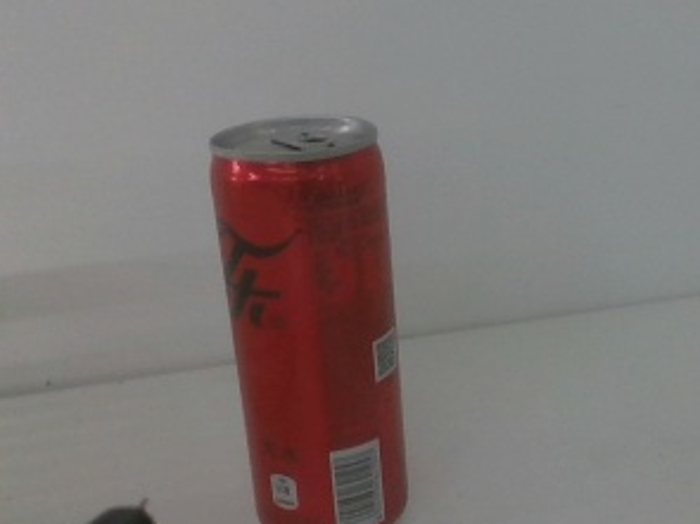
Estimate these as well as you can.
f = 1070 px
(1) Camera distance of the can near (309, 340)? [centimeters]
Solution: 33.7 centimeters, roughly.
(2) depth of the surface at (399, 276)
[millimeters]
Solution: Roughly 544 millimeters from the viewpoint.
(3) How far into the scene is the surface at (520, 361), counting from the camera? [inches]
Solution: Estimated at 20.4 inches.
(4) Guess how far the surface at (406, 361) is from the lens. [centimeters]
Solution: Roughly 52.7 centimeters.
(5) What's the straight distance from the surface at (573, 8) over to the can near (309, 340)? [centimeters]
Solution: They're about 25.0 centimeters apart.
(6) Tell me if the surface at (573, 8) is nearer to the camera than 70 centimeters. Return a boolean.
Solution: true
